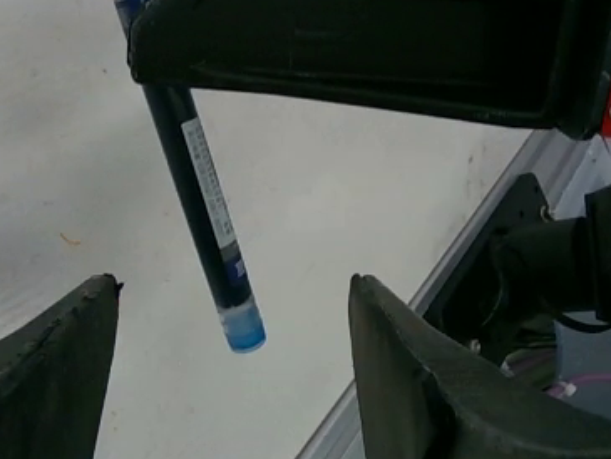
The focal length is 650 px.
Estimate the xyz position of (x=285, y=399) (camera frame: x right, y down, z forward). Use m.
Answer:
(-0.010, 0.081, 0.321)

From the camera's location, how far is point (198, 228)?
0.14 metres

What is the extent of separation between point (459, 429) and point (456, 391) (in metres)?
0.01

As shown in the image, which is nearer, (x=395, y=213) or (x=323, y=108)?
(x=323, y=108)

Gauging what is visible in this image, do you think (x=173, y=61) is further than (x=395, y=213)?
No

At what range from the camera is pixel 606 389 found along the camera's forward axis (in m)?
0.57

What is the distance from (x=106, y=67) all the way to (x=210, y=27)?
166 mm

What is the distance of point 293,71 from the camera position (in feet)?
0.42

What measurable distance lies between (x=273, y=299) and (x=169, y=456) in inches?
3.51

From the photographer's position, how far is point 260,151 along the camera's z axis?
0.33 metres

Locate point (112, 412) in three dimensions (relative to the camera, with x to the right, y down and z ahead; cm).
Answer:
(-7.4, 7.0, 25.4)

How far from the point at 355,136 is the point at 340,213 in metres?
0.05

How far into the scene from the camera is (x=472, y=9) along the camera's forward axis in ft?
0.40

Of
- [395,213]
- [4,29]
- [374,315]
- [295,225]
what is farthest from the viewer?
[395,213]

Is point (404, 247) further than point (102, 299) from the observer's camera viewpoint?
Yes

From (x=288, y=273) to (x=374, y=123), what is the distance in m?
0.13

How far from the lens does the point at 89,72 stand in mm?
266

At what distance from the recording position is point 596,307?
39.8cm

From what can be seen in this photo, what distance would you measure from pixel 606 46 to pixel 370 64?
4.2cm

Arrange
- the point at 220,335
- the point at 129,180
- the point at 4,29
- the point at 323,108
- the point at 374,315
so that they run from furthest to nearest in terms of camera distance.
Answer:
1. the point at 323,108
2. the point at 220,335
3. the point at 129,180
4. the point at 4,29
5. the point at 374,315

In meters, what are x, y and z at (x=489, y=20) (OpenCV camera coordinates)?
(0.035, -0.039, 0.121)

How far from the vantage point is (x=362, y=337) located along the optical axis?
0.430 feet

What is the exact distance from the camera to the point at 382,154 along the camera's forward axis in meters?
0.41
